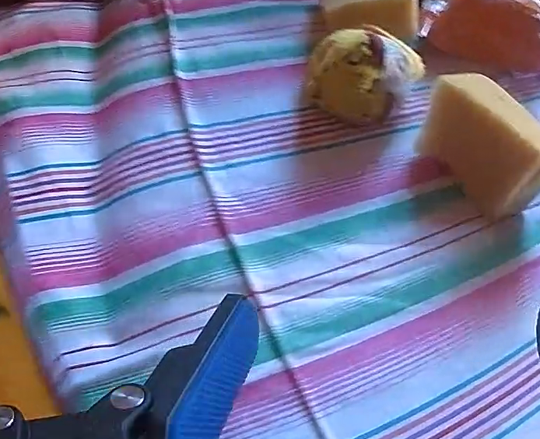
From the camera's viewpoint, the closer of the point at x=93, y=434 and the point at x=211, y=261 is the point at x=93, y=434.
The point at x=78, y=339 and the point at x=10, y=137 differ in depth, and the closer of them is the point at x=78, y=339.
From the viewpoint of this photo, the point at x=224, y=334 is 10.5 cm away.
The direct distance between the point at x=93, y=434 and the point at x=10, y=137 works out to 22.5 cm.
In this image, the depth of the point at x=306, y=261 is roughly 22.7 cm.
The depth of the point at x=193, y=237 is 22.7 cm.
